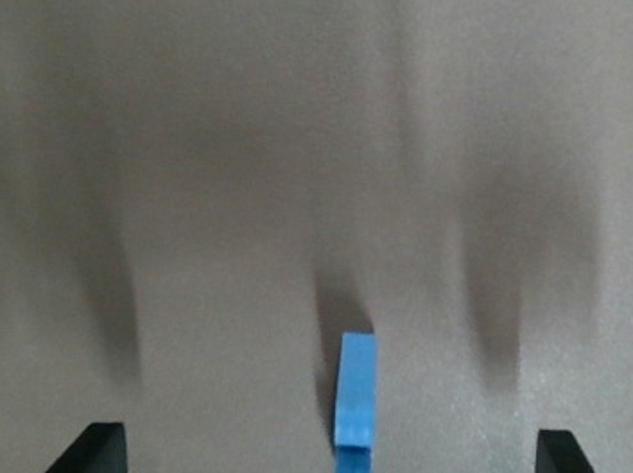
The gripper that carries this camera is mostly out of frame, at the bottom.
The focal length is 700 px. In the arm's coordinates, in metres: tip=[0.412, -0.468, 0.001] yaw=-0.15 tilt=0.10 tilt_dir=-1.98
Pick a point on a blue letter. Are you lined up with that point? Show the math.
Blue letter: at (355, 430)
Going straight down, the gripper lands at: (333, 463)
Error right in the image ≈ 0.007 m
Error up in the image ≈ 0.017 m
Image right, in the arm's axes = (cos(yaw), sin(yaw)) = (cos(-0.15), sin(-0.15)) = (0.989, -0.149)
Image up, in the arm's axes = (-sin(yaw), cos(yaw)) = (0.149, 0.989)
Move = error right × image right + error up × image up = 0.007 × (0.989, -0.149) + 0.017 × (0.149, 0.989) = (0.009, 0.016) m
Target = tip + move = (0.412, -0.468) + (0.009, 0.016) = (0.421, -0.452) m
Distance to move = √(0.009² + 0.016²) = 0.018 m
Lined up (within 0.02 m)? 0.018 < 0.02, so yes
